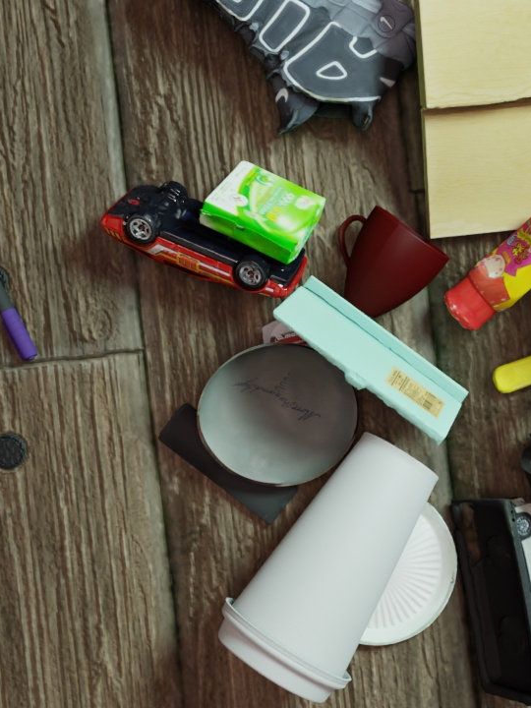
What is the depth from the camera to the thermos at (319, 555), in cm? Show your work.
Edge pixels: (411, 456), (264, 677)
Real size across the view ≈ 24.0 cm
Size in pixels = √((411 - 264)² + (677 - 456)²) = 265 px
Focal length ≈ 900 px
Distance from the camera = focal length · real size / size in pixels = 900 · 24.0 / 265 = 81.5 cm
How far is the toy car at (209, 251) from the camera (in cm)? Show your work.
Edge pixels: (118, 199), (296, 287)
Real size across the view ≈ 18.9 cm
Size in pixels = √((296 - 118)² + (287 - 199)²) = 199 px
Distance from the camera = focal length · real size / size in pixels = 900 · 18.9 / 199 = 85.5 cm
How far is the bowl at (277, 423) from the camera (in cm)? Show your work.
Edge pixels: (196, 413), (357, 413)
Real size across the view ≈ 15.2 cm
Size in pixels = 357 - 196 = 161 px
Distance from the camera = focal length · real size / size in pixels = 900 · 15.2 / 161 = 85.0 cm
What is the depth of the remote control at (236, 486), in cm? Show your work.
Edge pixels: (169, 418), (284, 508)
Real size across the view ≈ 14.2 cm
Size in pixels = √((284 - 169)² + (508 - 418)²) = 146 px
Distance from the camera = focal length · real size / size in pixels = 900 · 14.2 / 146 = 87.5 cm
